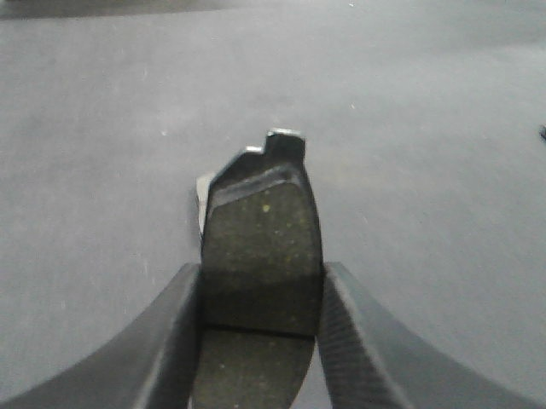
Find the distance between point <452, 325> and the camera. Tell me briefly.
Looks like 37 centimeters.
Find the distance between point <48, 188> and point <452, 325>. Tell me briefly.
44 centimeters or so.
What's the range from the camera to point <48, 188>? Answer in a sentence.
I'd estimate 49 centimeters.
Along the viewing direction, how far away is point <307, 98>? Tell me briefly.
Roughly 64 centimeters from the viewpoint.
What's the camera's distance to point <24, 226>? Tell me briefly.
Somewhere near 45 centimeters.
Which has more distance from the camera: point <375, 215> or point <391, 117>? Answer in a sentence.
Point <391, 117> is further away.
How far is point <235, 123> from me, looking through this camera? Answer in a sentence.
Its depth is about 59 centimeters.
